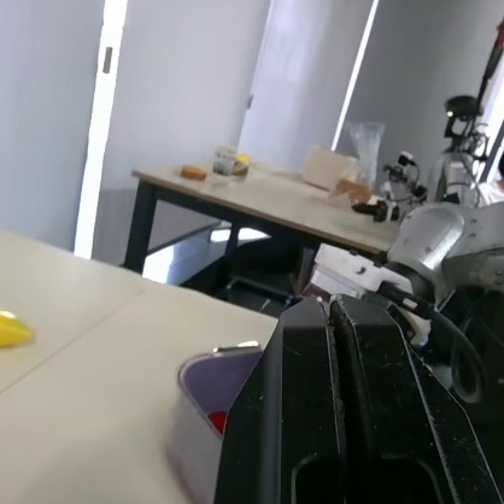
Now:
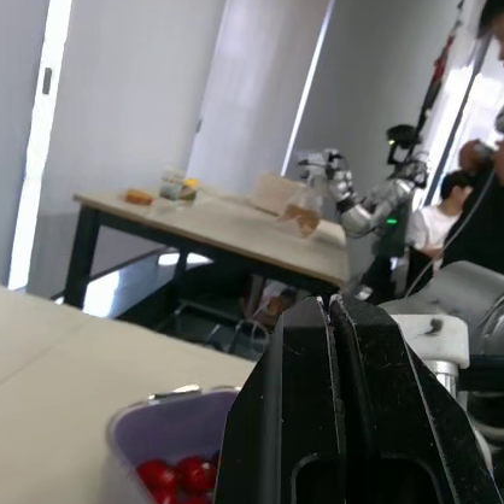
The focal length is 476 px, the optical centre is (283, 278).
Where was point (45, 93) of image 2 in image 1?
[105, 72]
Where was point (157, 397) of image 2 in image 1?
[220, 350]
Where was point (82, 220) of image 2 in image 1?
[140, 194]
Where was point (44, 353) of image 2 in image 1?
[113, 313]
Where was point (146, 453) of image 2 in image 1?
[211, 401]
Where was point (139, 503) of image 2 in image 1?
[209, 438]
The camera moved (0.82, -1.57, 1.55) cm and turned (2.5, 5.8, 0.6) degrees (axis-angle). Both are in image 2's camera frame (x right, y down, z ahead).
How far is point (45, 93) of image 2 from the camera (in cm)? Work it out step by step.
Match in image 1: (105, 72)
Lens distortion: small
Corrected for the turn = (105, 72) rotated by (-2.5, -5.8, -0.6) degrees = (49, 90)
Disparity in x = 49 - 45 = 4 px, too small to triangulate
Depth ≈ 114.9 cm
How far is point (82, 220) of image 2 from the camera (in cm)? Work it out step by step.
Match in image 1: (140, 194)
Lens distortion: small
Corrected for the turn = (140, 194) rotated by (-2.5, -5.8, -0.6) degrees = (86, 214)
Disparity in y = 214 - 220 = -6 px, too small to triangulate
Depth ≈ 123.3 cm
